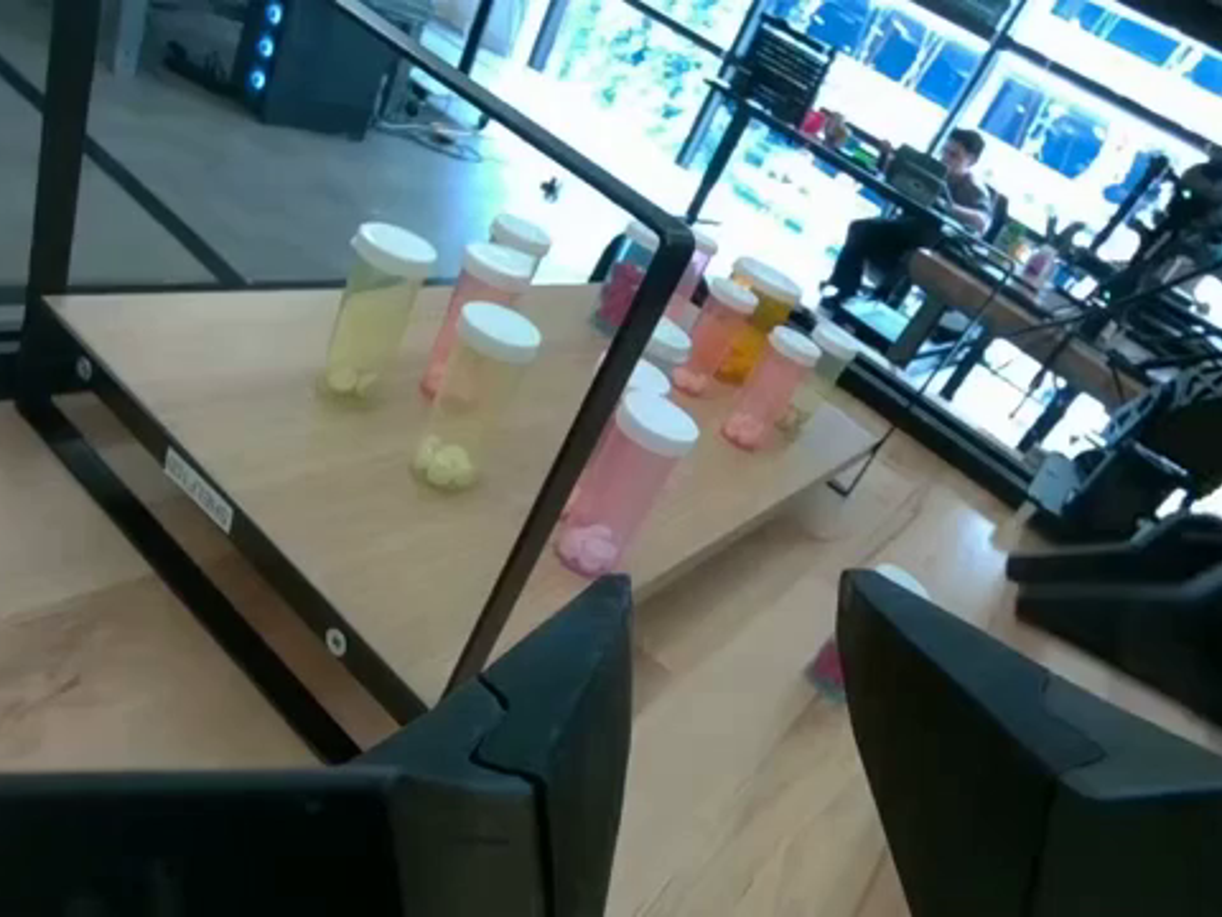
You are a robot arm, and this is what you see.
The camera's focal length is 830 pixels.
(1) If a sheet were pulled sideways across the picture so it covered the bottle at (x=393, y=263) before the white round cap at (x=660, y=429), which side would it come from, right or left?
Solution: Left.
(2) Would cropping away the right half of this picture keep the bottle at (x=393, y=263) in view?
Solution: Yes.
